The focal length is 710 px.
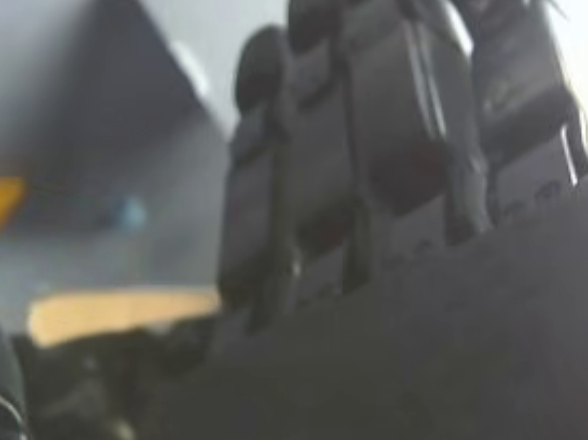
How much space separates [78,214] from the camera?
49.2 cm

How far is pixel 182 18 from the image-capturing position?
0.931ft

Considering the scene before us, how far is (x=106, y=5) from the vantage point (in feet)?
1.06

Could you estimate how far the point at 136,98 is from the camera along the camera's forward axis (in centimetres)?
40.5

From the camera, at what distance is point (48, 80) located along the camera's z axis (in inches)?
13.77

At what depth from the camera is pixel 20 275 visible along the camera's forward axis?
0.53 metres

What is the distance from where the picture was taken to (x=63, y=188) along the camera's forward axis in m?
0.45

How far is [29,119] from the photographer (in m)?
0.37
